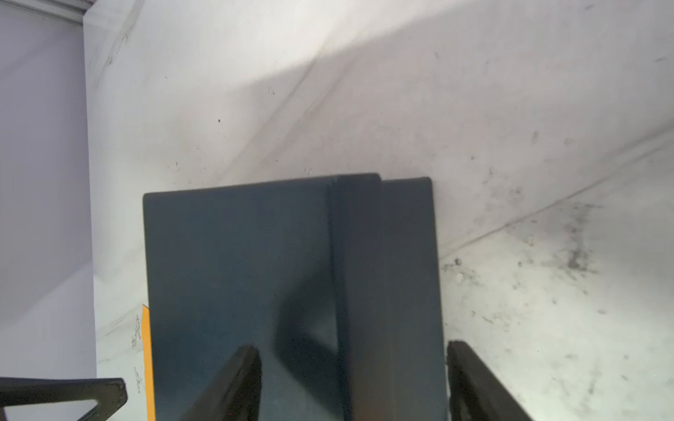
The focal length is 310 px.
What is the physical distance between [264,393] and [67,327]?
0.596m

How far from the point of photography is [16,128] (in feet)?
1.524

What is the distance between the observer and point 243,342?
0.376ft

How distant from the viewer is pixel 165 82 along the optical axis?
12.32 inches

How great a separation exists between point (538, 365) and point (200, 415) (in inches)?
4.82

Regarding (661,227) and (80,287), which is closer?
(661,227)

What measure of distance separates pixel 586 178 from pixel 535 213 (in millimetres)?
21

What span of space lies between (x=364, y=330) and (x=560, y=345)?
0.275 feet

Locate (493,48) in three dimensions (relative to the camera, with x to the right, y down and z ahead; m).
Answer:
(0.065, -0.063, 0.122)

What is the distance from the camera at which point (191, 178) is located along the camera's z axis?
11.53 inches

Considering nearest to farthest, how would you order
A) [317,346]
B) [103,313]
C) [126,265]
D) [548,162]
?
[317,346]
[548,162]
[126,265]
[103,313]

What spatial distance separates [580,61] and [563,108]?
0.64 inches

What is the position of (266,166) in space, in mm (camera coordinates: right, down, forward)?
(-50, -30, 222)

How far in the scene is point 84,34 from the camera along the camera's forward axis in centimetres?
47.2

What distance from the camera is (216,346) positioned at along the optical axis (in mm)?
126

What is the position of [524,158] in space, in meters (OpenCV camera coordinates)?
(0.075, -0.020, 0.120)

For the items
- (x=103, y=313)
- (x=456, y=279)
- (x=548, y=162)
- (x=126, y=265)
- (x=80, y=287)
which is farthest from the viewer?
(x=80, y=287)

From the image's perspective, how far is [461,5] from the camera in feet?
0.420

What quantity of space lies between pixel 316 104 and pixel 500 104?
4.08 inches

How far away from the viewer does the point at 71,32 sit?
0.494m

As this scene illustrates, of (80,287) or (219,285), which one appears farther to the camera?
(80,287)

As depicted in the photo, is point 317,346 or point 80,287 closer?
point 317,346

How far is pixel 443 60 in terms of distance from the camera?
13.6cm
